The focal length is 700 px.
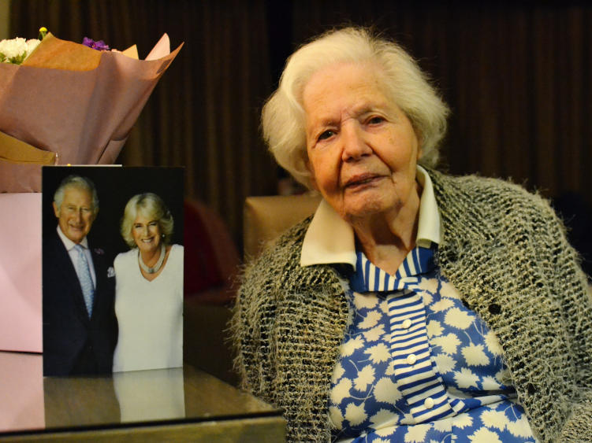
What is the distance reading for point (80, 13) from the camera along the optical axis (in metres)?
3.04

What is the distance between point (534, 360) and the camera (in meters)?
1.27

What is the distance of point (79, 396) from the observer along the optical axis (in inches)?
28.3

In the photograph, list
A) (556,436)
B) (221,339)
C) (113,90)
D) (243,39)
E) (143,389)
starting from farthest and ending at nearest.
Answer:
1. (243,39)
2. (221,339)
3. (556,436)
4. (113,90)
5. (143,389)

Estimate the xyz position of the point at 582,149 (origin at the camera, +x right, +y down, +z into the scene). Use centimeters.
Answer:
(156, -39, 382)

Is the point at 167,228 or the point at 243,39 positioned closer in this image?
the point at 167,228

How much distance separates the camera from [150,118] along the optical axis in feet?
10.9

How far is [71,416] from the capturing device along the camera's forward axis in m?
0.64

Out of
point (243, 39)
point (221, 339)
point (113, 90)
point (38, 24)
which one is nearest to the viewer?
point (113, 90)

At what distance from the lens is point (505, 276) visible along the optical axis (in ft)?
4.41

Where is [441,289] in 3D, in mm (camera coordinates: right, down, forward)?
(283, 133, 1363)

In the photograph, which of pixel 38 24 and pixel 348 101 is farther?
pixel 38 24

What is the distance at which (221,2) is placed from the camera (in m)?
3.38

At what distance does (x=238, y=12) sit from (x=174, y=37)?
0.34 meters

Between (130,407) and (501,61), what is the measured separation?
3496mm

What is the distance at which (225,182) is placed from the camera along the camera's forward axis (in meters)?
3.44

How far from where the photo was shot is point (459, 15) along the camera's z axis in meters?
3.71

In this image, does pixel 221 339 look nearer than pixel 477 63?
Yes

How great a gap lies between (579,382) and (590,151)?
2.76 metres

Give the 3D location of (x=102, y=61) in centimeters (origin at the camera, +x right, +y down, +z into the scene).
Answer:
(-25, -21, 91)

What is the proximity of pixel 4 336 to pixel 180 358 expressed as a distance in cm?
30

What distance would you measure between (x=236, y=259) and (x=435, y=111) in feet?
5.31

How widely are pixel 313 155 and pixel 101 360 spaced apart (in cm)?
75
